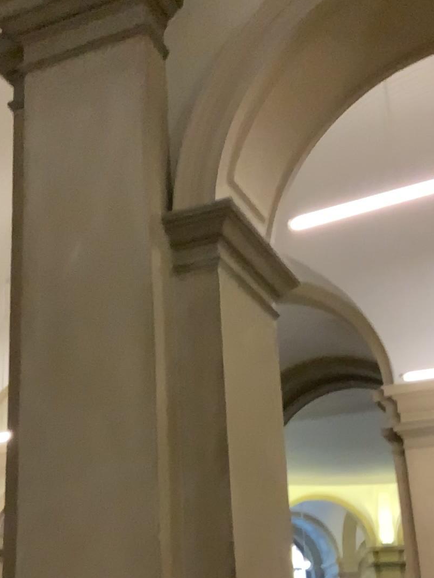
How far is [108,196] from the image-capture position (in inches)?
123

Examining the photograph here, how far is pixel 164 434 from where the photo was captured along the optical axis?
9.44 ft

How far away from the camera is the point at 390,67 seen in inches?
148

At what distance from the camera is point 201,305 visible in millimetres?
3107

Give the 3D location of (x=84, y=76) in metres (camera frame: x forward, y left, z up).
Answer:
(3.39, 0.51, 0.82)

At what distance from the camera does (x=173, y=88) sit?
3.42 meters

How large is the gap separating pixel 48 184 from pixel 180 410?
1023 millimetres

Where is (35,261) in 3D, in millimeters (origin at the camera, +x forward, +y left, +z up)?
(3216, 676, 104)

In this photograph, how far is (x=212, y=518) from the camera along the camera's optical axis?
2.78 meters

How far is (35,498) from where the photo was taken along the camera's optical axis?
9.33ft

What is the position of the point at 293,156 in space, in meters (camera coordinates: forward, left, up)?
(3.91, -0.34, 0.58)

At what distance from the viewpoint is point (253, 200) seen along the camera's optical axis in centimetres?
354

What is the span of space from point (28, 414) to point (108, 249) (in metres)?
0.65

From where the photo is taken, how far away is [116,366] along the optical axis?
2.87m
